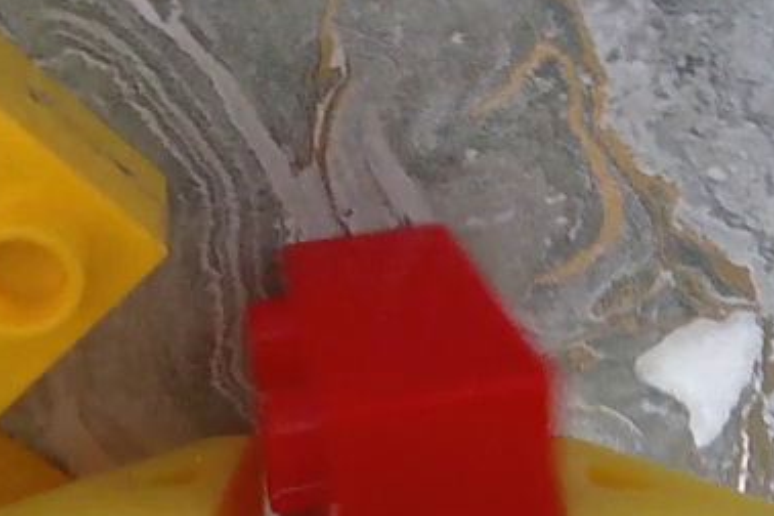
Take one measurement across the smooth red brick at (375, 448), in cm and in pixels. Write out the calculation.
Physical span ~ 2.4 cm
Edges: (259, 450), (553, 445)
Apparent span = sqrt((553 - 259)**2 + (450 - 445)**2) = 294 px
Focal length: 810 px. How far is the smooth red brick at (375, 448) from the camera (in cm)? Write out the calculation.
Depth = focal length * physical span / apparent span = 810 * 2.4 / 294 = 6.6 cm
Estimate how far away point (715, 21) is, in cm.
9.3
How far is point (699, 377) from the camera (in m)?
0.112
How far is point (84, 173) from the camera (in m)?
0.063
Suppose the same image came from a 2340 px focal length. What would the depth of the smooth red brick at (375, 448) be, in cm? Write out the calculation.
Depth = focal length * physical span / apparent span = 2340 * 2.4 / 294 = 19.1 cm
